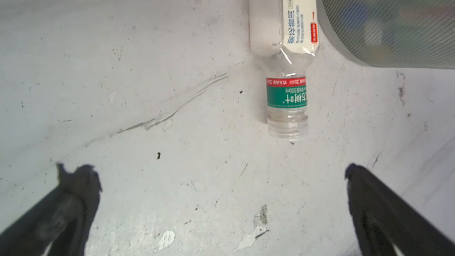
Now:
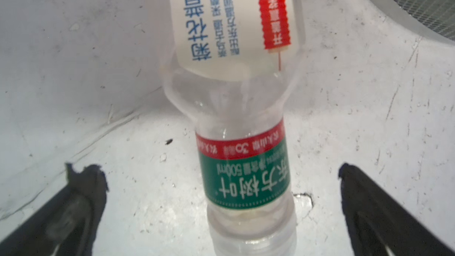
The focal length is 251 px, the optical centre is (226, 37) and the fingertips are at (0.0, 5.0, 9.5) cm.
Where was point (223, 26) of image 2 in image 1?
[300, 31]
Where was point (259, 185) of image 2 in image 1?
[301, 98]
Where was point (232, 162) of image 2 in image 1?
[292, 87]
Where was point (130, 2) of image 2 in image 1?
[228, 18]
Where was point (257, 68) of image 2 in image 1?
[307, 49]
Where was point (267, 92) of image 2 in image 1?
[308, 60]
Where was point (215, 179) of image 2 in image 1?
[284, 95]
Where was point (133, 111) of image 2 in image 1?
[225, 73]
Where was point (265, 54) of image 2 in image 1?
[310, 44]
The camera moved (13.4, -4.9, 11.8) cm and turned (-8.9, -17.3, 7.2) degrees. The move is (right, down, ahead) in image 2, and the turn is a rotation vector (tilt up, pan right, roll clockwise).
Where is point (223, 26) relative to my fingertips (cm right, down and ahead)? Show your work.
Same point in image 1: (300, 31)
Lens distortion: small
With the camera's turn undone = (300, 31) rotated by (8.9, 17.3, -7.2) degrees = (392, -29)
Parallax in x = 392 − 223 = 169 px
Pixels from centre = 392 − 226 = 166 px
Depth = (focal length × move right − pixels from centre × move ahead) ÷ parallax = (251 × 13.4 − 166 × 11.8) ÷ 169 = (3363.4 − 1958.8) ÷ 169 = 1404.6 ÷ 169 = 8.3 cm
Right of the camera = (x − centre x) × depth ÷ focal length = (223 − 226) × 8.3 ÷ 251 = -0.1 cm
Down from the camera = (y − centre y) × depth ÷ focal length = (26 − 37) × 8.3 ÷ 251 = -0.4 cm
Offset = (right, down, depth) − fingertips = (-0.1, -0.4, 8.3) − (0.0, 5.0, 9.5) = (-0.1, -5.4, -1.2) cm
Would the fingertips close on that exact spot? no
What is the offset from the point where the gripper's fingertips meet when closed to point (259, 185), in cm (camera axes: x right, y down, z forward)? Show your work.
Same point in image 1: (301, 98)
Lens distortion: small
With the camera's turn undone = (301, 98) rotated by (8.9, 17.3, -7.2) degrees = (398, 48)
Parallax in x = 398 − 259 = 139 px
Pixels from centre = 398 − 226 = 172 px
Depth = (focal length × move right − pixels from centre × move ahead) ÷ parallax = (251 × 13.4 − 172 × 11.8) ÷ 139 = (3363.4 − 2029.6) ÷ 139 = 1333.8 ÷ 139 = 9.6 cm
Right of the camera ≈ 1.3 cm
Down from the camera ≈ 5.3 cm
Offset = (right, down, depth) − fingertips = (1.3, 5.3, 9.6) − (0.0, 5.0, 9.5) = (1.3, 0.3, 0.1) cm
Would the fingertips close on that exact spot? yes
